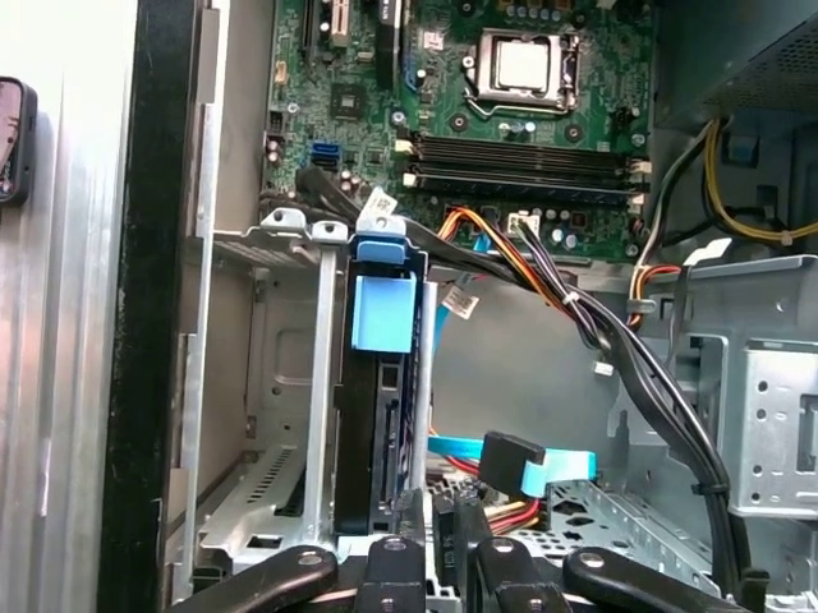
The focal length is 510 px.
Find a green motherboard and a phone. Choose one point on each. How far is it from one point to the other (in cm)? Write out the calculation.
Green motherboard: pixel (330, 101), depth ≈ 31.5 cm
Phone: pixel (13, 147), depth ≈ 31.0 cm
Difference across the image ≈ 19.8 cm
Depth difference = 31.5 − 31.0 = 0.5 cm
Straight-line distance = √(difference across the image² + depth difference²) = √(19.8² + 0.5²) = 19.8 cm
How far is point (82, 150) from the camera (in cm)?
32.3
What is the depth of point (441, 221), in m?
0.32
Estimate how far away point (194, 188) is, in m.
0.16
